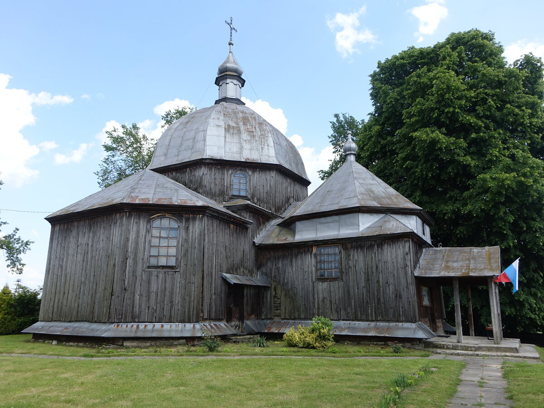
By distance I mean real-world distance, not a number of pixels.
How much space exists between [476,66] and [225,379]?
59.5 ft

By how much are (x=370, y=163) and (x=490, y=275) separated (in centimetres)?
1141

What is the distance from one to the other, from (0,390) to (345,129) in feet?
81.6

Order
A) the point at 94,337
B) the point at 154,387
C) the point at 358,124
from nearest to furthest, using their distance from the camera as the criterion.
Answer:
the point at 154,387 < the point at 94,337 < the point at 358,124

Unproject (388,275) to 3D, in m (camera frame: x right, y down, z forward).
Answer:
(3.90, 2.41, 14.01)

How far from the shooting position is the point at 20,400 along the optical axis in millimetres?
6262

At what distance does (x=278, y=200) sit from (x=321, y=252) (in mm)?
4389

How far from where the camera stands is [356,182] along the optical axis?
16500 millimetres

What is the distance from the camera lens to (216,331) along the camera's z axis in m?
13.5

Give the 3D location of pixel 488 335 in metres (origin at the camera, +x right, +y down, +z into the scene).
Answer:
(8.45, 5.12, 16.28)

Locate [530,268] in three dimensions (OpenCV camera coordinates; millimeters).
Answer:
(10758, 2673, 17391)

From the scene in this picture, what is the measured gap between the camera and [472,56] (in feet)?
67.2

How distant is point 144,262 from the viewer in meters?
13.6

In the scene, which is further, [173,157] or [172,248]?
[173,157]

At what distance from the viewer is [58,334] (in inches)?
530

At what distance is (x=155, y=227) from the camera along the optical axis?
14039 millimetres

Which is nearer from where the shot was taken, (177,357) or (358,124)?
(177,357)

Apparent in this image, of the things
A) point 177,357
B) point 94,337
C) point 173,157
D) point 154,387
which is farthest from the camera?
point 173,157

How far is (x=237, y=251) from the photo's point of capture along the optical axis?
16062mm

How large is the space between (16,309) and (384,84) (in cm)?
2123

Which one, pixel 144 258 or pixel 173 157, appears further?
pixel 173 157

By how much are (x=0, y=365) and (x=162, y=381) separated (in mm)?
4533

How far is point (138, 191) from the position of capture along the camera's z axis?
47.9 feet
